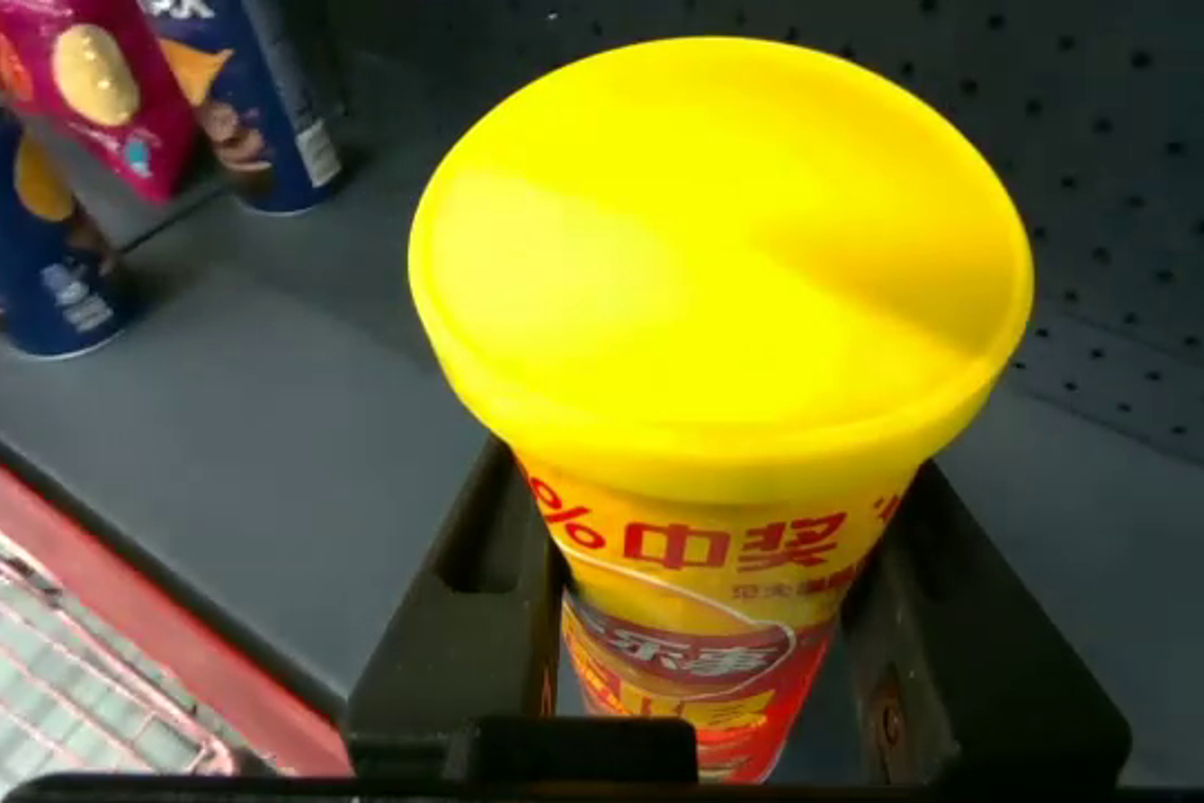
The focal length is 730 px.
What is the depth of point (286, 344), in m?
0.367
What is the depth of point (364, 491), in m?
0.316
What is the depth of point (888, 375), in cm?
6.4
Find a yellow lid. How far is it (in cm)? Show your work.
Pixel: (719, 248)
Edges: (411, 269), (1031, 269)
Apparent span = 1031 − 411 = 620 px
Physical span ≈ 6.1 cm
Depth = focal length × physical span ÷ apparent span = 730 × 6.1 ÷ 620 = 7.2 cm
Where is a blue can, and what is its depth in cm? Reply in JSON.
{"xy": [224, 41], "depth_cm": 34.2}
